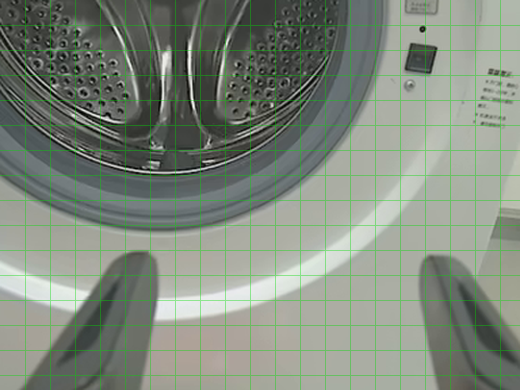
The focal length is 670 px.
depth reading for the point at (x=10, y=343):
53 centimeters
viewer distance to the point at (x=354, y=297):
55 centimeters
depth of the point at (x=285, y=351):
57 centimeters
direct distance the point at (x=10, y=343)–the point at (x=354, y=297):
27 centimeters
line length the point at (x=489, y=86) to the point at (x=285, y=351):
27 centimeters
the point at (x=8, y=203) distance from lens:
49 centimeters
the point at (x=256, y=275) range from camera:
54 centimeters
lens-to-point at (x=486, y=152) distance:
50 centimeters
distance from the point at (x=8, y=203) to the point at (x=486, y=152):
35 centimeters
